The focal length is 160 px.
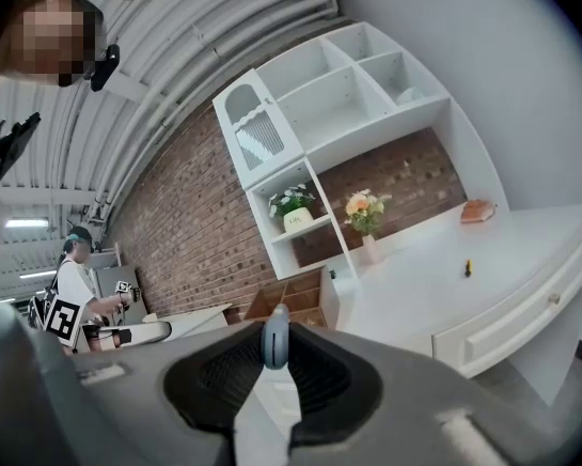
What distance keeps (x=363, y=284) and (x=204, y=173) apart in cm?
133.1

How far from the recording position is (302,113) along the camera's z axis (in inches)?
30.05

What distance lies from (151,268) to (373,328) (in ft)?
7.053

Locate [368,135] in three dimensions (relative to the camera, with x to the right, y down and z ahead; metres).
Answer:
(0.337, -0.417, 0.605)

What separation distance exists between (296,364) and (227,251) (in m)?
1.115

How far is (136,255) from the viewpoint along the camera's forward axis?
5.182ft

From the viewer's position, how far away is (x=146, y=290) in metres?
1.513

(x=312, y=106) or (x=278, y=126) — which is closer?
(x=278, y=126)

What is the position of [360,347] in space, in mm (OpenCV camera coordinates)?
(35, 55, 66)

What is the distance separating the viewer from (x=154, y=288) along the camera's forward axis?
4.733ft

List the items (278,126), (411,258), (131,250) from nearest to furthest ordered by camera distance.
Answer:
(411,258) < (278,126) < (131,250)

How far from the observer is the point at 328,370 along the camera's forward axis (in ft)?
0.197

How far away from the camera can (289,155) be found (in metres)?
0.609

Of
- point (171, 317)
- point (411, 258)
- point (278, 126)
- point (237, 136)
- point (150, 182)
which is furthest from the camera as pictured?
point (150, 182)

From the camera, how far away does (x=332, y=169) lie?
2.878ft

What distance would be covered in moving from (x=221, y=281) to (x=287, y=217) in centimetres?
80.8

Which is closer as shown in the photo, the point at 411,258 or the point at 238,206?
the point at 411,258

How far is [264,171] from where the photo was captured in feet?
2.118

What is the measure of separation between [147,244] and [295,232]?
6.143 ft

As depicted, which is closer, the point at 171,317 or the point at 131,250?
the point at 171,317

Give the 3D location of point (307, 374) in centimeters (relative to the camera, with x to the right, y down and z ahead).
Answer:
(1.1, 8.1, 7.4)

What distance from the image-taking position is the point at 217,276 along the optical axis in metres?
1.134

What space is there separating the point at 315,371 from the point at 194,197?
4.742ft
